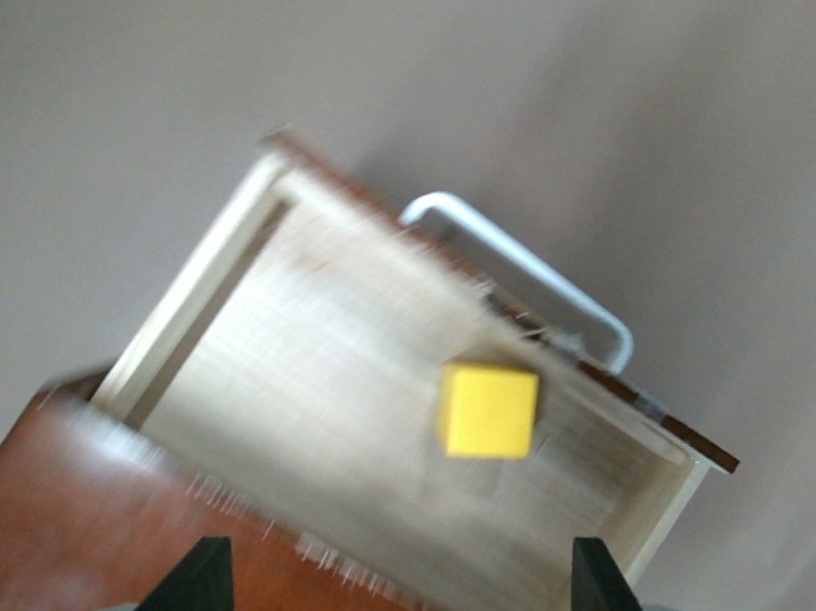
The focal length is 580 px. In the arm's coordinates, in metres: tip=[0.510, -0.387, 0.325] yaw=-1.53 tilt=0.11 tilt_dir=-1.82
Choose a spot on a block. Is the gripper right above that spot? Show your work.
Block: pixel (486, 413)
Where the gripper would land: (389, 391)
Gap right in the image ≈ 0.058 m
Gap up in the image ≈ -0.009 m
Image right, in the arm's axes = (cos(yaw), sin(yaw)) = (cos(-1.53), sin(-1.53)) = (0.041, -0.999)
Image up, in the arm's axes = (-sin(yaw), cos(yaw)) = (0.999, 0.041)
Move = gap right · image right + gap up · image up = 0.058 · (0.041, -0.999) + (-0.009) · (0.999, 0.041) = (-0.007, -0.058) m
New position = tip + move = (0.510, -0.387) + (-0.007, -0.058) = (0.503, -0.445) m
Distance to move = √((-0.007)² + (-0.058)²) = 0.058 m
Lined up (within 0.02 m)? 0.058 ≥ 0.02, so no
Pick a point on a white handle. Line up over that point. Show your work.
White handle: pixel (450, 206)
Where the gripper would land: (389, 391)
Gap right in the image ≈ 0.049 m
Gap up in the image ≈ 0.123 m
Image right, in the arm's axes = (cos(yaw), sin(yaw)) = (cos(-1.53), sin(-1.53)) = (0.041, -0.999)
Image up, in the arm's axes = (-sin(yaw), cos(yaw)) = (0.999, 0.041)
Move = gap right · image right + gap up · image up = 0.049 · (0.041, -0.999) + 0.123 · (0.999, 0.041) = (0.125, -0.044) m
New position = tip + move = (0.510, -0.387) + (0.125, -0.044) = (0.635, -0.431) m
Distance to move = √(0.125² + (-0.044)²) = 0.133 m
Lined up before moving (within 0.02 m)? 0.133 ≥ 0.02, so no
